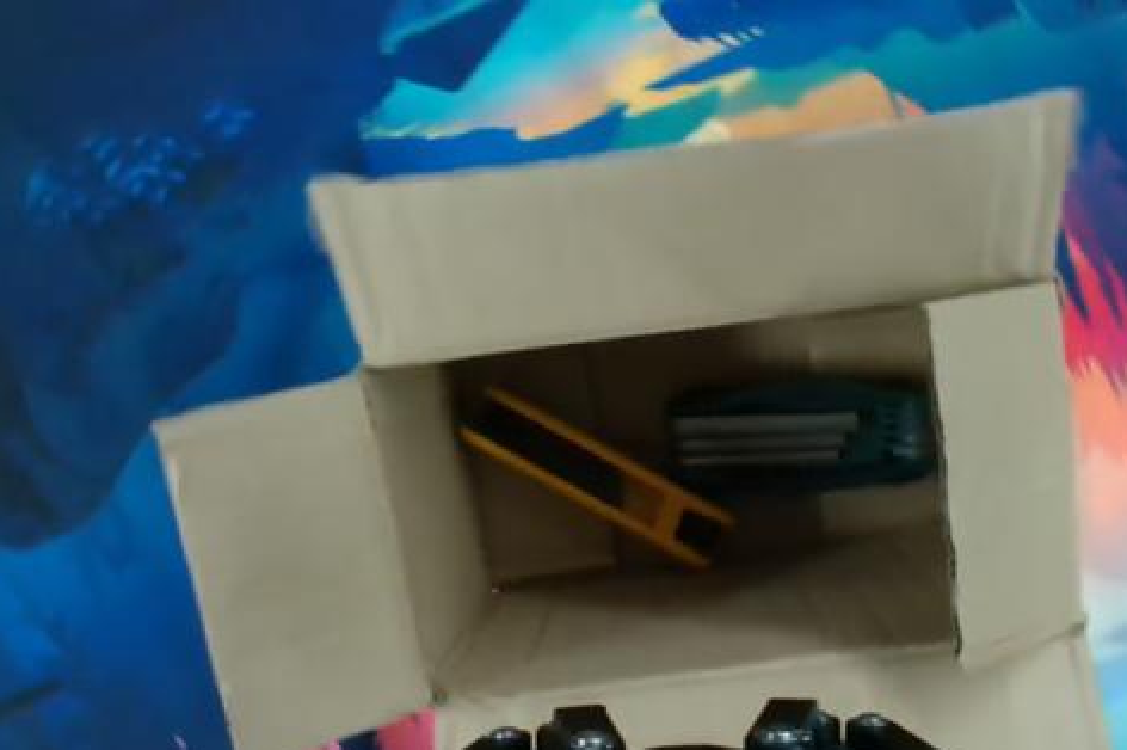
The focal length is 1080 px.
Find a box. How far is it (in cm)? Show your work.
Pixel: (600, 283)
Edge pixels: (181, 517), (1070, 458)
Apparent size = sqrt((1070 - 181)^2 + (517 - 458)^2) = 891 px
Real size: about 25.0 cm
Depth = focal length * real size / apparent size = 1080 * 25.0 / 891 = 30.3 cm
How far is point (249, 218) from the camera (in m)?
0.448
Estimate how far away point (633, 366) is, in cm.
45.3
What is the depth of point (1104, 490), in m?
0.473
